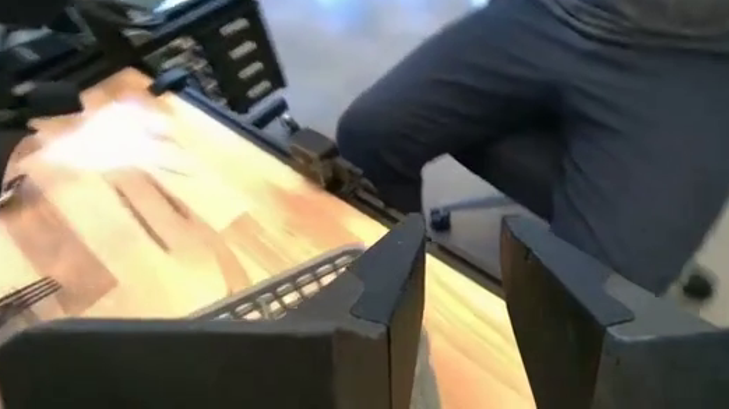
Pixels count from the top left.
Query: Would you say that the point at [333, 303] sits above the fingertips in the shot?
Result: No.
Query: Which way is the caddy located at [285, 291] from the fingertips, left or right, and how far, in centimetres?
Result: Left: 8.3cm.
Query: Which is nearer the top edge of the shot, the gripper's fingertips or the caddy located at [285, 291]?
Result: The gripper's fingertips.
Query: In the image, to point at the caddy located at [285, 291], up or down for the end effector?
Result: Down.
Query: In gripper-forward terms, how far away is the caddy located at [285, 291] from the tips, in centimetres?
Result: 12.0cm.
